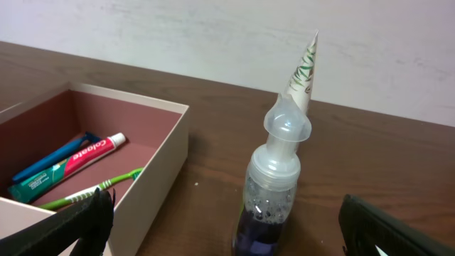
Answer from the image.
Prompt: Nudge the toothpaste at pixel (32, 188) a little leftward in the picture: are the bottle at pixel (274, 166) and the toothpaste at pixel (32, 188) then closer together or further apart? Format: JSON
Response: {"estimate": "further apart"}

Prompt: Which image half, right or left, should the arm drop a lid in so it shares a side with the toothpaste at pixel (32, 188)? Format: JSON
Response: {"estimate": "left"}

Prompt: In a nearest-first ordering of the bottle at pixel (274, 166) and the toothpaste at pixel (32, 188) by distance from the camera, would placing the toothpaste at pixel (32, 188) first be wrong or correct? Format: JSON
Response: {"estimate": "wrong"}

